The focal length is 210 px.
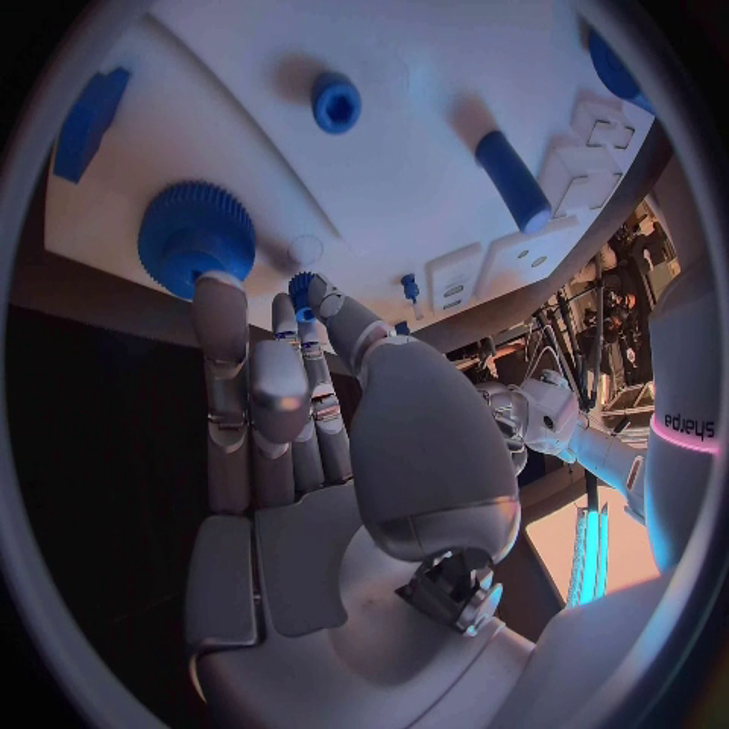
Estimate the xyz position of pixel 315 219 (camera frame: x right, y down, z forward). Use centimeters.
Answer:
(-2.4, -6.3, 9.9)

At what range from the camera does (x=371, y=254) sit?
0.448 ft

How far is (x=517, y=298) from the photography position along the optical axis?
0.32 meters

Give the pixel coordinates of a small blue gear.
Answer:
(302, 287)

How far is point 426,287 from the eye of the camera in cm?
20.5

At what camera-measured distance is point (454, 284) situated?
0.20 metres

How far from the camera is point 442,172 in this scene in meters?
0.07

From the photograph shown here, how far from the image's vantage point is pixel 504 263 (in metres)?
0.17

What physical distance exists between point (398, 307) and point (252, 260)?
17.4 centimetres

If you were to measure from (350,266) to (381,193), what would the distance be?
63 millimetres

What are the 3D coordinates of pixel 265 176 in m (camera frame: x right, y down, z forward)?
(-0.040, -0.065, 0.068)

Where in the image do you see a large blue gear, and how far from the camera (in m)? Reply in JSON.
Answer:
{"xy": [195, 234], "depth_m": 0.060}

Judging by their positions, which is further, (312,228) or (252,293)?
(252,293)

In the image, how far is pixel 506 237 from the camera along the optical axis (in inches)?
5.72

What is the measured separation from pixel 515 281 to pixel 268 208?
0.30 meters

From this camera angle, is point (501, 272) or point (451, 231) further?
point (501, 272)

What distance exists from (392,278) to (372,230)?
72mm

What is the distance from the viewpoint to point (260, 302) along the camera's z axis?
15.1 cm
